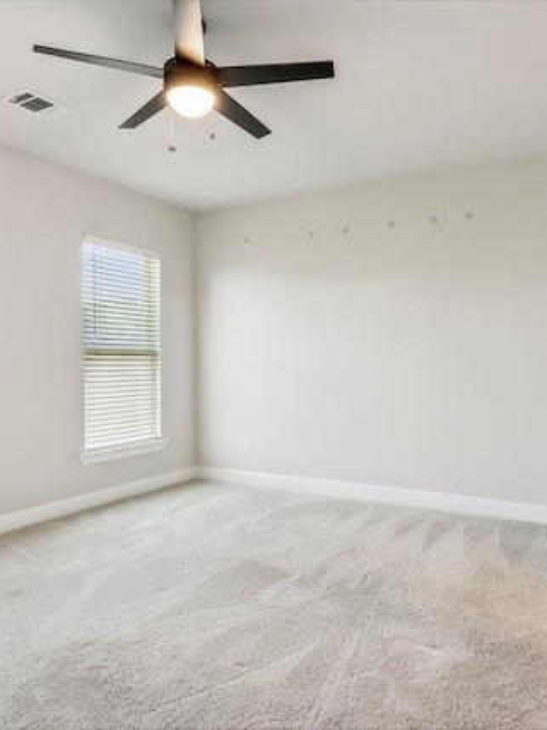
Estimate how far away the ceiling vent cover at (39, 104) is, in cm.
302.5
